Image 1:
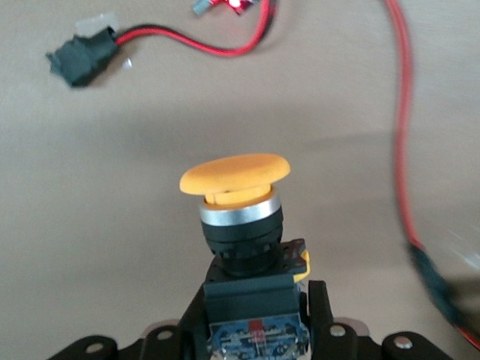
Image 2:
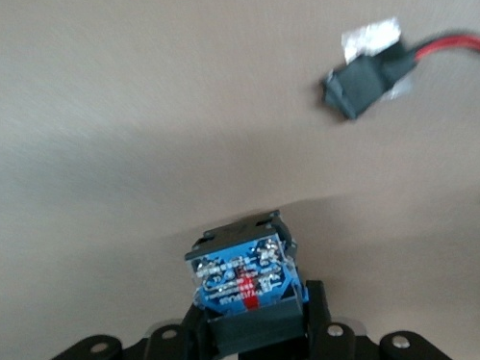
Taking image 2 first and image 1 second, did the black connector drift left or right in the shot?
left
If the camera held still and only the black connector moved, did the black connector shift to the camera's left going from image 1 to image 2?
no
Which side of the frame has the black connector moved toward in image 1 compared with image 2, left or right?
left
